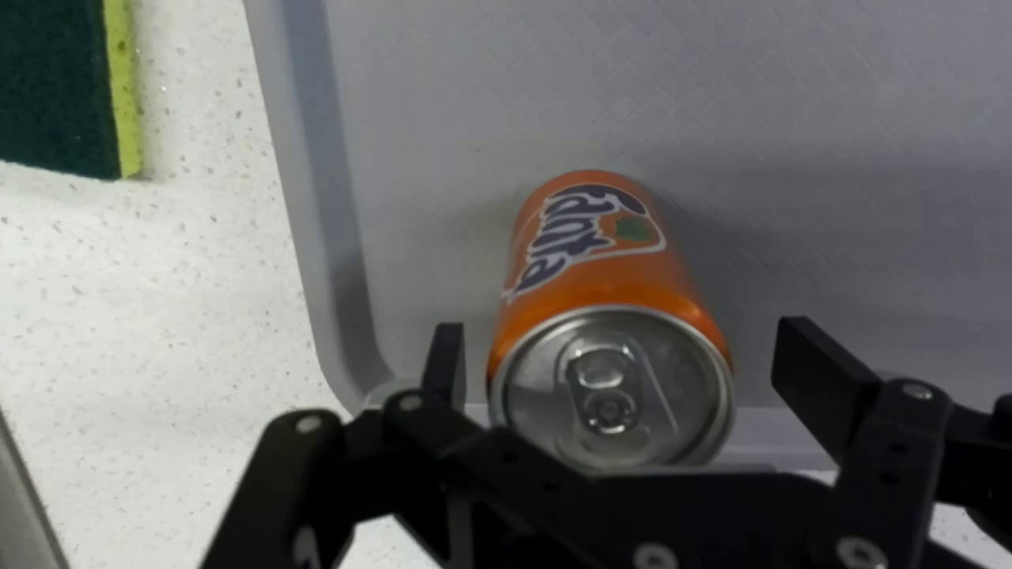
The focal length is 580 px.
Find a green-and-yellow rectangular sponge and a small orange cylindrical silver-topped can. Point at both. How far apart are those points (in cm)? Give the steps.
Green-and-yellow rectangular sponge: at (58, 86), depth ≈ 19.4 cm
Small orange cylindrical silver-topped can: at (607, 292), depth ≈ 12.7 cm
Gap across the image ≈ 18.6 cm
Depth gap = 19.4 − 12.7 = 6.7 cm
Total distance = √(gap across the image² + depth gap²) = √(18.6² + 6.7²) = 19.8 cm
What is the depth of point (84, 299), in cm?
25.1
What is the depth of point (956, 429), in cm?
11.2
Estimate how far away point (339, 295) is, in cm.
22.8
